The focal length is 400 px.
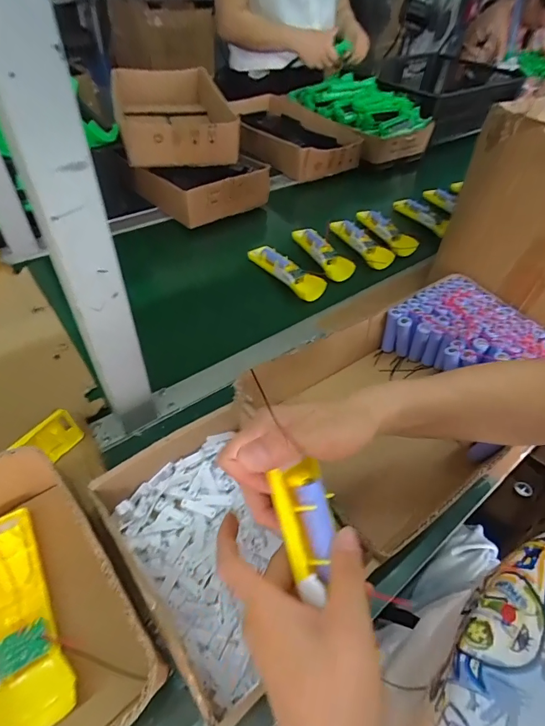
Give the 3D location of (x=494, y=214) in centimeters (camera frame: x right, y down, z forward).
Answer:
(29.8, -19.9, 52.9)

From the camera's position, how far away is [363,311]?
25.63 inches

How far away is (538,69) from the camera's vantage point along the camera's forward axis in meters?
1.18

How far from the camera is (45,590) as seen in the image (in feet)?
1.07

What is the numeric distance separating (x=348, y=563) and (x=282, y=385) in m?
0.27

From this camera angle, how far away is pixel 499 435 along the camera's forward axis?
361 millimetres

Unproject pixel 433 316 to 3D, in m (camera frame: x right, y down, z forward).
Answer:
(0.218, -0.063, 0.537)

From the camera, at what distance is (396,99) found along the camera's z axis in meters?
0.89

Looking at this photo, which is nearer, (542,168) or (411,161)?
(542,168)

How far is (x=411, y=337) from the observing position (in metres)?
0.54

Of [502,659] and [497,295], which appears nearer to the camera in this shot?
[502,659]

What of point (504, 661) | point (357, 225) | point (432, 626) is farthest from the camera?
point (357, 225)

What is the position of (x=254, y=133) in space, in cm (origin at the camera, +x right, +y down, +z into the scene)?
(-4.2, -53.6, 92.4)

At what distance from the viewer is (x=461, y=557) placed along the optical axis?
54.2cm

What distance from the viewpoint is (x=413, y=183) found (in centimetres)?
101.3

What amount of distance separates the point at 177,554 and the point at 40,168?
0.33 metres

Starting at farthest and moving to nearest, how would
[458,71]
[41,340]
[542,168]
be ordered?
[458,71], [41,340], [542,168]

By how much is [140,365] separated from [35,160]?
20.7 cm

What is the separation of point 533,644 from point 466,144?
3.753 feet

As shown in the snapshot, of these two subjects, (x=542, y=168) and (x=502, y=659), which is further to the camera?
(x=542, y=168)

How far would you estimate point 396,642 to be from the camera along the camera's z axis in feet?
1.32

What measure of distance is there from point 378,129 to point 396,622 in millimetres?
945
